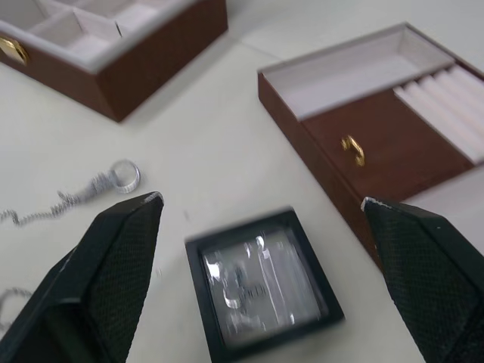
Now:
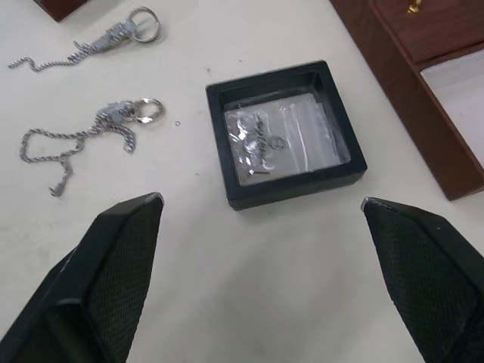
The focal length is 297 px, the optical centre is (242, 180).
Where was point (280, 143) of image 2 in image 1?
[259, 290]
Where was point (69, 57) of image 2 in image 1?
[52, 208]
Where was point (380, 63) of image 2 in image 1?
[340, 203]
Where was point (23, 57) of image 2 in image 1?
[6, 209]
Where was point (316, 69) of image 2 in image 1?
[285, 217]
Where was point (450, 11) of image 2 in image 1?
[389, 161]
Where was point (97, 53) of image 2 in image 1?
[80, 203]
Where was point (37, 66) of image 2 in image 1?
[19, 219]
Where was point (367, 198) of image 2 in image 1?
on the gripper
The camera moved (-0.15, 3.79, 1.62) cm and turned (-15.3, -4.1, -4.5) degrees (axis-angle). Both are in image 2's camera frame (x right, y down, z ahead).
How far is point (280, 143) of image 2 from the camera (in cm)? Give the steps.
Same point in image 1: (259, 290)
Lens distortion: small
Without the rotation = (259, 290) rotated by (15.3, 4.1, 4.5) degrees = (274, 208)
Parallax in y = 208 - 143 = 65 px
Pixels from centre = 208 - 180 = 28 px
Depth = (focal length * move down - pixels from centre * move ahead) / parallax = (297 * 3.79 - 28 * 1.62) / 65 = (1125.63 - 45.36) / 65 = 1080.27 / 65 = 16.6 cm
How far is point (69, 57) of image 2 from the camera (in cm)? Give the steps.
Same point in image 1: (52, 208)
Lens distortion: small
Without the rotation = (52, 208) rotated by (15.3, 4.1, 4.5) degrees = (79, 115)
Parallax in y = 115 - 57 = 58 px
Pixels from centre = 115 - 180 = -65 px
Depth = (focal length * move down - pixels from centre * move ahead) / parallax = (297 * 3.79 - (-65) * 1.62) / 58 = (1125.63 - (-105.3)) / 58 = 1230.93 / 58 = 21.2 cm
